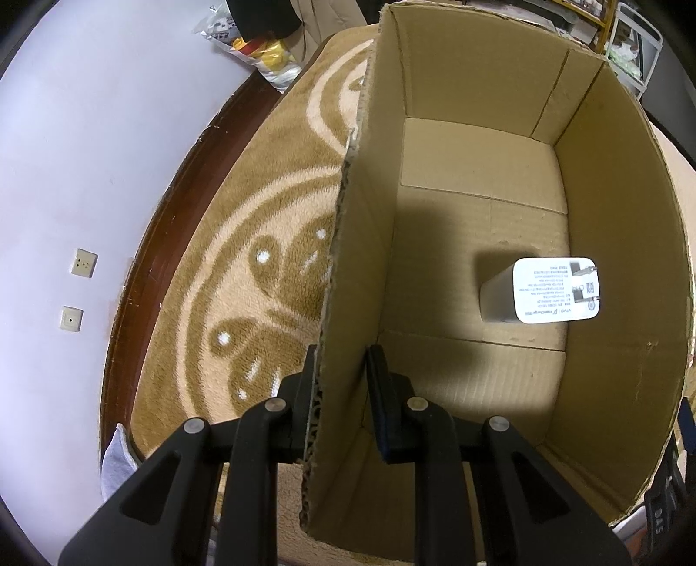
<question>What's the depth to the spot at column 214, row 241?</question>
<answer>22.8 centimeters</answer>
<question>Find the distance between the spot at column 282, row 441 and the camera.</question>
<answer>6.8 centimeters</answer>
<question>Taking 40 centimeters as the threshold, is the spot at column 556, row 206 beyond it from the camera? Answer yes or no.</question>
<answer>No</answer>
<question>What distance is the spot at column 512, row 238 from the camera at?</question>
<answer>14.8 centimeters</answer>
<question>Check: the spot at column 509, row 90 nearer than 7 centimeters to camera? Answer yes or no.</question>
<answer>No</answer>
